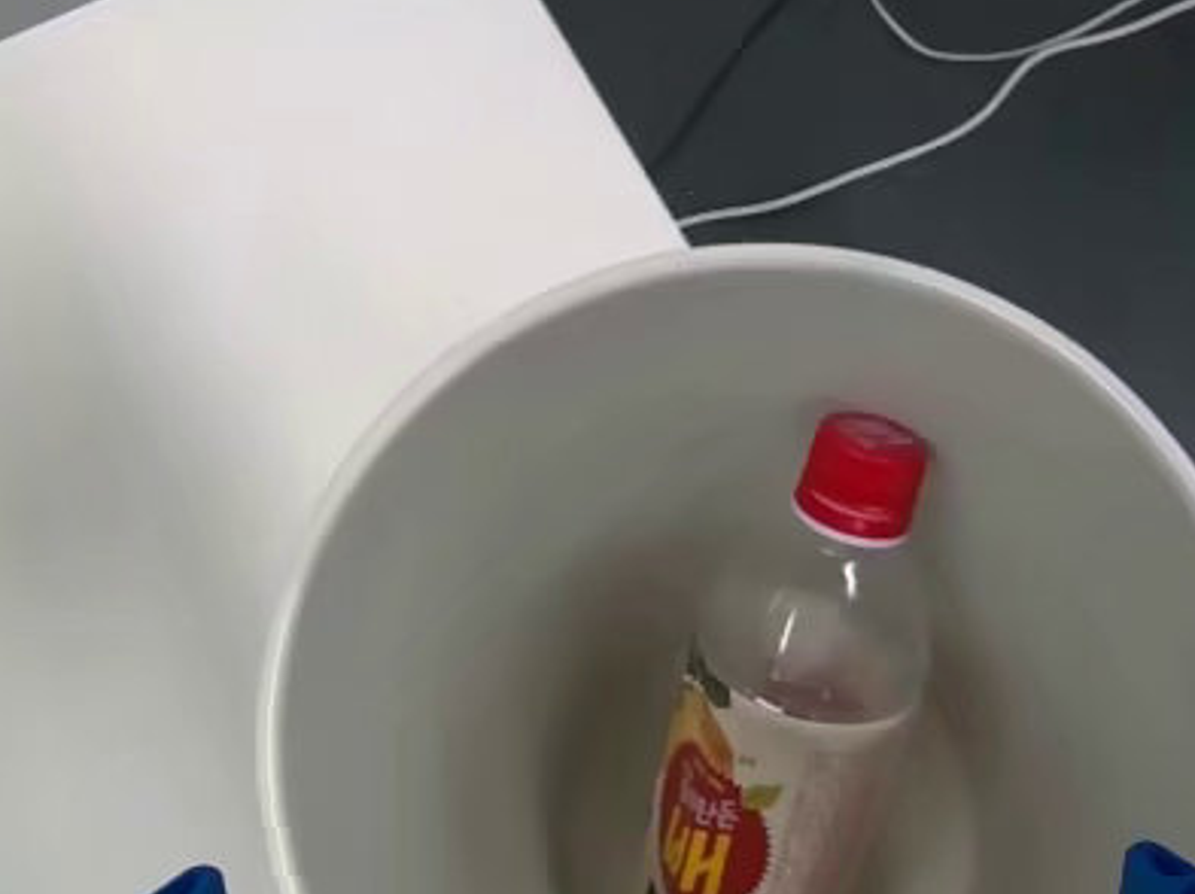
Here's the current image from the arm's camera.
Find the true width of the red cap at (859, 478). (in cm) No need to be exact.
3 cm

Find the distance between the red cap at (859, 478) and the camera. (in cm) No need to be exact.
31 cm

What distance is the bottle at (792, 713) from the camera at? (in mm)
320 mm

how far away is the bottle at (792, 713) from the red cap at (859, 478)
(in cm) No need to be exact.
6 cm

